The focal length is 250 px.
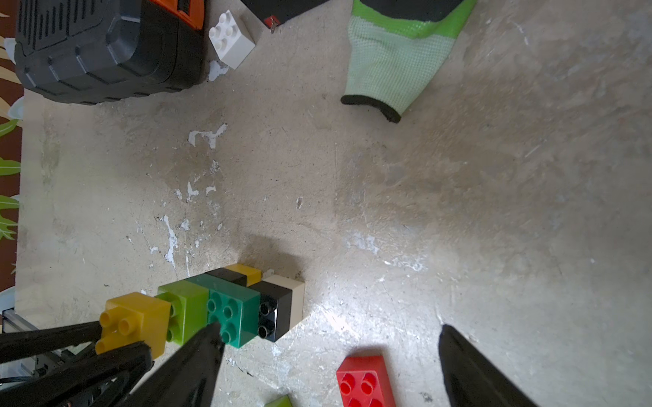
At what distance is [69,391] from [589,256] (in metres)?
0.270

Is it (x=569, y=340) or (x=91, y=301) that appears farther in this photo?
(x=91, y=301)

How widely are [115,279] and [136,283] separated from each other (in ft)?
0.171

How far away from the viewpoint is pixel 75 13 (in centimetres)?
24.1

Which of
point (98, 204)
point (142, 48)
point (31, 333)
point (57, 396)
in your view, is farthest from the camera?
point (98, 204)

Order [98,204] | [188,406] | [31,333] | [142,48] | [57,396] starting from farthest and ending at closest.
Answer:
1. [98,204]
2. [142,48]
3. [31,333]
4. [57,396]
5. [188,406]

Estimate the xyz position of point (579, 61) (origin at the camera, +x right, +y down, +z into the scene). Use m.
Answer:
(0.144, -0.075, 0.142)

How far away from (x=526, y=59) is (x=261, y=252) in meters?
0.239

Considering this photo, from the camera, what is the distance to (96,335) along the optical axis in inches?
6.12

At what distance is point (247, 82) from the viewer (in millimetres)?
247

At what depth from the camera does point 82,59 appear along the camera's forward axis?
0.785 feet

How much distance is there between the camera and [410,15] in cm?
15.6

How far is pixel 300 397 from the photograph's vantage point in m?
0.222

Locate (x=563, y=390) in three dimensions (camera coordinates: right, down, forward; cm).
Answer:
(13.6, 10.0, 14.7)

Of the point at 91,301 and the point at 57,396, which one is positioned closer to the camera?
the point at 57,396

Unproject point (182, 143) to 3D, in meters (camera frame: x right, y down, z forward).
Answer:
(-0.167, -0.065, 0.290)

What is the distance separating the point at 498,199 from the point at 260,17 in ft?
0.758

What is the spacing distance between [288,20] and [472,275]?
24.7cm

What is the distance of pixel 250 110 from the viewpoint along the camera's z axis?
0.806ft

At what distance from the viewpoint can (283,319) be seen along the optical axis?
0.191m

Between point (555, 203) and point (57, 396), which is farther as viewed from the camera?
point (555, 203)

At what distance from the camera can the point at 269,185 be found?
0.774ft

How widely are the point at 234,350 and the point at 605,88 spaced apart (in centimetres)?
33.6
